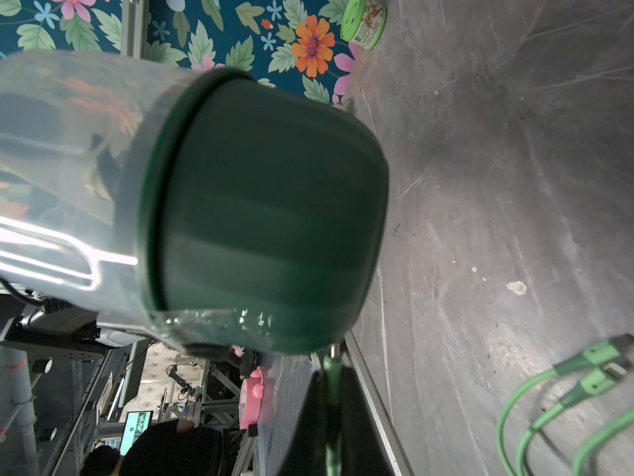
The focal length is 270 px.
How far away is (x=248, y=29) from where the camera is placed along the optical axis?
1.720 feet

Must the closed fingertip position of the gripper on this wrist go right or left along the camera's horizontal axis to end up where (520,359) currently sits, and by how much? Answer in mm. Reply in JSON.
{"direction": "right", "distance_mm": 134}

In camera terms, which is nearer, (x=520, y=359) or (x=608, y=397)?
(x=608, y=397)

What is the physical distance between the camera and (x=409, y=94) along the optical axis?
0.34 meters

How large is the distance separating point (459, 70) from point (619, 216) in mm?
196

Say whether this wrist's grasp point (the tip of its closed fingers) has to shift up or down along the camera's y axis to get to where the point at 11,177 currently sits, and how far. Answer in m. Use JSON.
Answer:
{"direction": "up", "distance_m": 0.063}

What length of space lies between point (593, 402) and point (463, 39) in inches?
11.87

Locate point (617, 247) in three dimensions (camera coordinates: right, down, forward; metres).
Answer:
(0.166, 0.005, 0.140)

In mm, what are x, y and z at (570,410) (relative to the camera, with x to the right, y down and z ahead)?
(146, 93, 150)

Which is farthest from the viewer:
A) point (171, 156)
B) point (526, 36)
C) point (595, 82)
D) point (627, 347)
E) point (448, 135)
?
point (448, 135)

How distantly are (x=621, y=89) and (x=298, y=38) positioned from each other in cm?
55.2

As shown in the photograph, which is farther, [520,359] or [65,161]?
[520,359]

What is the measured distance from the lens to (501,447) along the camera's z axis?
180 millimetres

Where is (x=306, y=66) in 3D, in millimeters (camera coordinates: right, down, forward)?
(-21, -353, 578)

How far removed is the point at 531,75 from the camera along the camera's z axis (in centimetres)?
19.6

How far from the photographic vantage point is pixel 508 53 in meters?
0.22

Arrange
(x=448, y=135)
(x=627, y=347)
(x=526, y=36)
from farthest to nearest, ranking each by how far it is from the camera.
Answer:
(x=448, y=135)
(x=526, y=36)
(x=627, y=347)

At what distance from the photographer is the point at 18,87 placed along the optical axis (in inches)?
2.72

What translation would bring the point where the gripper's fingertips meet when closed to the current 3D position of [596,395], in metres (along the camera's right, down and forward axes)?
(0.148, 0.032, 0.045)

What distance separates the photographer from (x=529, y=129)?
0.19m

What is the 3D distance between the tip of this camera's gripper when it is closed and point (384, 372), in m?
0.24

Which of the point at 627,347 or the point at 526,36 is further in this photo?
the point at 526,36

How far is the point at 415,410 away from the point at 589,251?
190 mm

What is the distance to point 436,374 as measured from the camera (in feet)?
0.78

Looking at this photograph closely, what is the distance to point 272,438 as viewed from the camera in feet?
2.05

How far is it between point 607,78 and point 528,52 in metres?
0.07

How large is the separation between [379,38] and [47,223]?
1.677 feet
